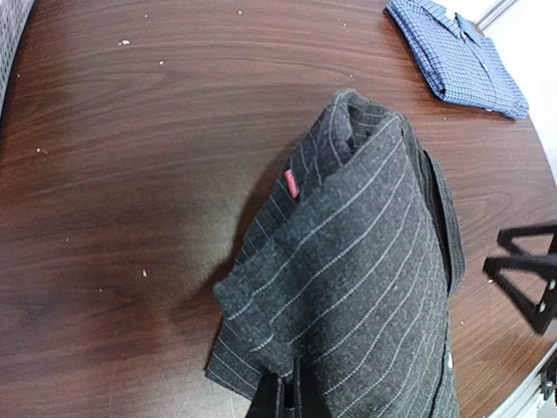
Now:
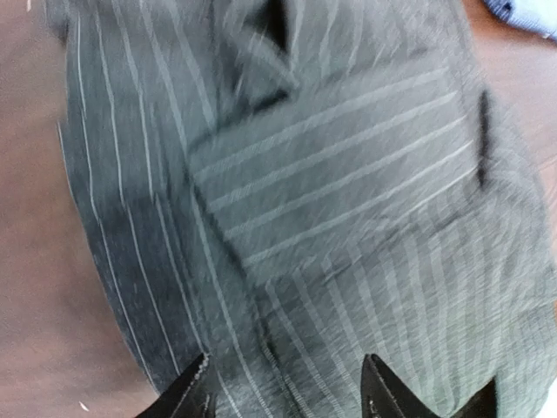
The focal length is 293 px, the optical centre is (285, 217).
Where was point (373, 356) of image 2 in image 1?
on the gripper
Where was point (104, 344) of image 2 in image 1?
[174, 234]
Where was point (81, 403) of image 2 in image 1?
[144, 271]
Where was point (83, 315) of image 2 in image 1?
[168, 217]
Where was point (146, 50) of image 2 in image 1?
[223, 105]
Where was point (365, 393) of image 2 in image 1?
on the gripper
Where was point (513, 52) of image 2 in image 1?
[448, 122]
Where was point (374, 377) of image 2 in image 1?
on the gripper
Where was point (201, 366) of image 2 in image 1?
on the gripper
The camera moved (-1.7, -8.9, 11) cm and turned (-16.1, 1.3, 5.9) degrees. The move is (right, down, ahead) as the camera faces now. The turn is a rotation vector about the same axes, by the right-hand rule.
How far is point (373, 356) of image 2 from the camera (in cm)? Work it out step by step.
Same point in image 1: it moves with the camera, so can't triangulate
Depth by eye ≈ 8.7 cm
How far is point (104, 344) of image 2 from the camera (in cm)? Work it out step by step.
Same point in image 1: (174, 234)
Lens distortion: too large to triangulate
Depth by eye ≈ 9.7 cm
